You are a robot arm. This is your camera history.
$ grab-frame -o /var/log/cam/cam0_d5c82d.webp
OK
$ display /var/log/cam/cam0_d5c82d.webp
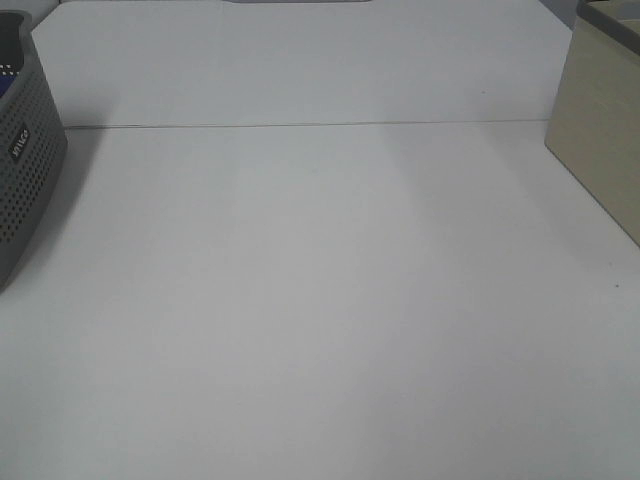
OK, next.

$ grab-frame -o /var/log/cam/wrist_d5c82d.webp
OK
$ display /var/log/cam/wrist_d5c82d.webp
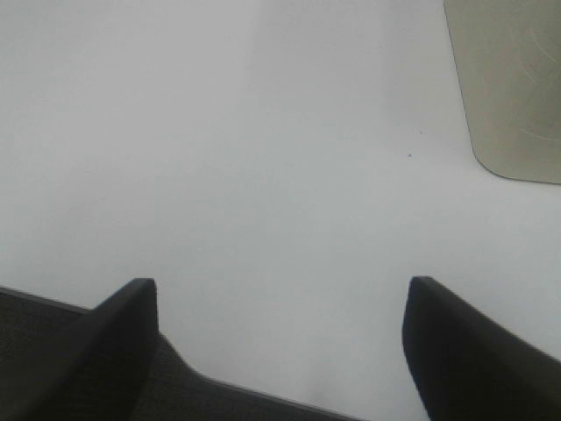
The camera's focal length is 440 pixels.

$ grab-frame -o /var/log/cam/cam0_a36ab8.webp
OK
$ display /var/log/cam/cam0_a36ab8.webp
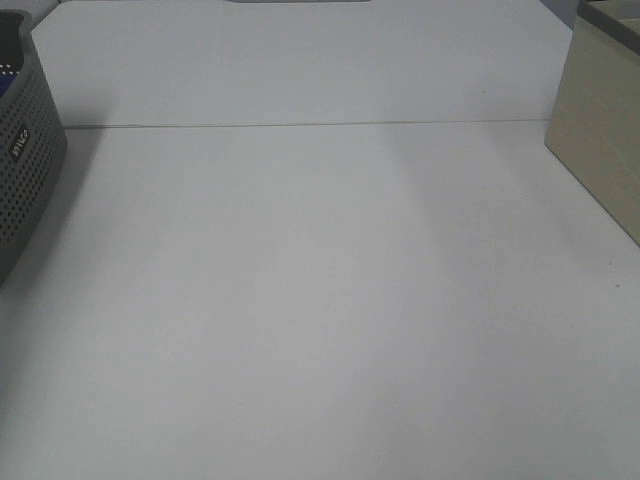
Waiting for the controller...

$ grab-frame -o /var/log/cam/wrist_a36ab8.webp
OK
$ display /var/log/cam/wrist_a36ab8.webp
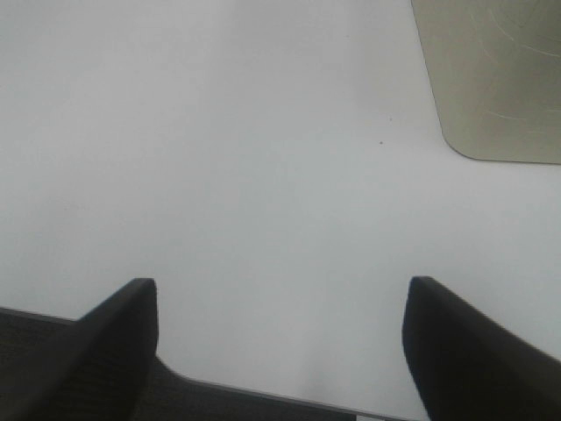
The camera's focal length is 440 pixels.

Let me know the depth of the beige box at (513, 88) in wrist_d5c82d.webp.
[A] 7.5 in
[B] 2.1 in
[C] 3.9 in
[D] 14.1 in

[D] 14.1 in

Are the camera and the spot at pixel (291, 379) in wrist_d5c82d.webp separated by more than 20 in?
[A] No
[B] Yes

[A] No

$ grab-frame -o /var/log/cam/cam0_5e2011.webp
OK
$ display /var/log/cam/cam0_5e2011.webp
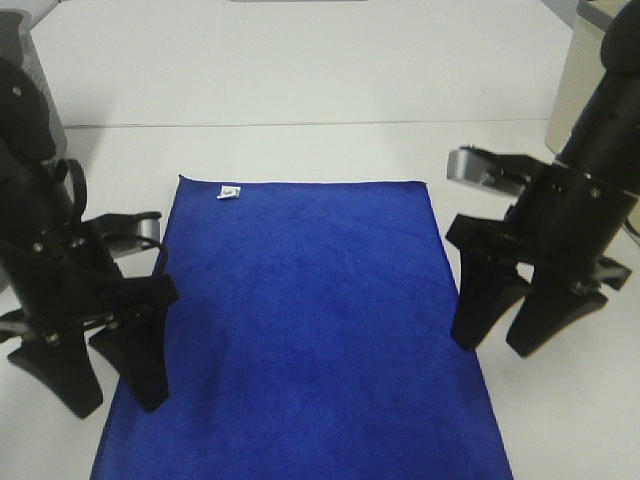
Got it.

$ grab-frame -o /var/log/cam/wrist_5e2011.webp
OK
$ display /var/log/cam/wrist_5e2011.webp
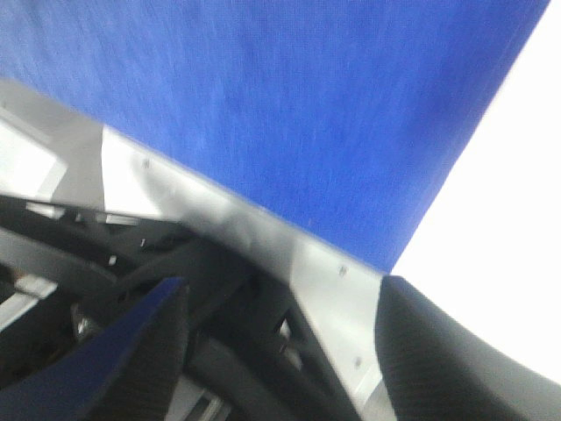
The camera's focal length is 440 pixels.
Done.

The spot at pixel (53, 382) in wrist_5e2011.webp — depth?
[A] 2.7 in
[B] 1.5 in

[A] 2.7 in

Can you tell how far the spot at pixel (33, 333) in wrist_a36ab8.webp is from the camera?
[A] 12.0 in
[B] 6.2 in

[A] 12.0 in

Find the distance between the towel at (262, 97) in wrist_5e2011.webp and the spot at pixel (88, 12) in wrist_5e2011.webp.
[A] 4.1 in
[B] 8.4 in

[A] 4.1 in

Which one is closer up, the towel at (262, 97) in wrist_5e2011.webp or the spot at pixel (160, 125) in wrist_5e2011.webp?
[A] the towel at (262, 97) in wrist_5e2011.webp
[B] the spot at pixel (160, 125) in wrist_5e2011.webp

[A] the towel at (262, 97) in wrist_5e2011.webp

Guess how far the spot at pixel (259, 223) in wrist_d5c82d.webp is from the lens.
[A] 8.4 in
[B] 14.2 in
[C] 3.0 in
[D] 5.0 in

[B] 14.2 in

